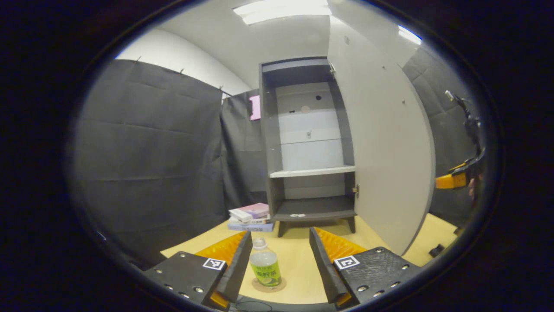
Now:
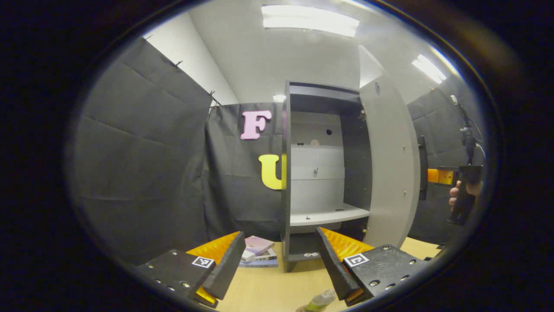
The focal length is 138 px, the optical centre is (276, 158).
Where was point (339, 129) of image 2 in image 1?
[329, 93]
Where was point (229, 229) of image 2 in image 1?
[244, 200]
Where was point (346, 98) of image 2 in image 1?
[317, 63]
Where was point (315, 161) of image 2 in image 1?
[307, 125]
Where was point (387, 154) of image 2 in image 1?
[354, 99]
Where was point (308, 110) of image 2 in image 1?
[292, 83]
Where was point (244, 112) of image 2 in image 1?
[250, 98]
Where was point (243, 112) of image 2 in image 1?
[249, 98]
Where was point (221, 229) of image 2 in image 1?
[237, 202]
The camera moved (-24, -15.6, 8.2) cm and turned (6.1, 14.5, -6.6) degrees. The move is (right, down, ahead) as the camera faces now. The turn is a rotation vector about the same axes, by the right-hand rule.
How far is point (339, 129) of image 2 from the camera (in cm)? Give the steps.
Same point in image 1: (329, 93)
Lens distortion: too large to triangulate
Estimated depth ~ 85.4 cm
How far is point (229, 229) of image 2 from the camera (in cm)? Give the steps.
Same point in image 1: (244, 200)
Lens distortion: too large to triangulate
Estimated depth ~ 102.6 cm
